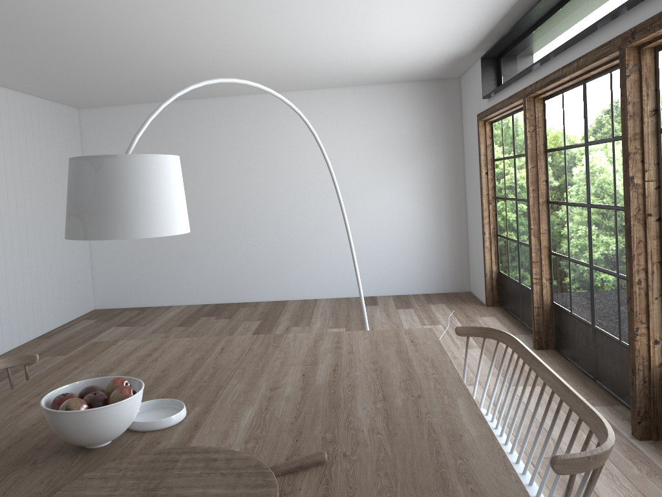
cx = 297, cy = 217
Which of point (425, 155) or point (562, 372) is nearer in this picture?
point (562, 372)

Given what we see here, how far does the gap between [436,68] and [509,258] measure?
94.6 inches

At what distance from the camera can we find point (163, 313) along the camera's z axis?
24.8 ft

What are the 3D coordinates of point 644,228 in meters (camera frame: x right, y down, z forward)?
(1.90, 0.06, 3.13)

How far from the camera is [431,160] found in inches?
300

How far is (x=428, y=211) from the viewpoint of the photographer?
7.65 m

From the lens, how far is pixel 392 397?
2061 millimetres

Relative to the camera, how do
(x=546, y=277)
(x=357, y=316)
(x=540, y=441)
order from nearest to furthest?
1. (x=540, y=441)
2. (x=546, y=277)
3. (x=357, y=316)

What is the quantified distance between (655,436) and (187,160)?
20.4 feet

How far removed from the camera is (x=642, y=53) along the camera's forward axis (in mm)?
3065

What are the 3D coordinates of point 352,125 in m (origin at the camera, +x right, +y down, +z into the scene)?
(0.73, -1.24, 7.68)

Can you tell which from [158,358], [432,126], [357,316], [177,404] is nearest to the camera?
[177,404]

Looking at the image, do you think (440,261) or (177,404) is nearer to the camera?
(177,404)

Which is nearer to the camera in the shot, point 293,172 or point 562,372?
point 562,372

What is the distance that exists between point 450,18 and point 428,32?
0.42m

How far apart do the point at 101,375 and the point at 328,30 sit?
11.3 ft

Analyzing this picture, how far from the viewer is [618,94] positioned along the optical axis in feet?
11.5

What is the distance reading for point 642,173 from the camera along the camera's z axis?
3112 millimetres

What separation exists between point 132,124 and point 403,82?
375 cm

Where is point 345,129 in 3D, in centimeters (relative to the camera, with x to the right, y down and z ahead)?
(64, -118, 769)

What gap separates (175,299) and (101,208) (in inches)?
248

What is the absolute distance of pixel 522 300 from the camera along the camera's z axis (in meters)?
5.78

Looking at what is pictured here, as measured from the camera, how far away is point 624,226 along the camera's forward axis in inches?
139
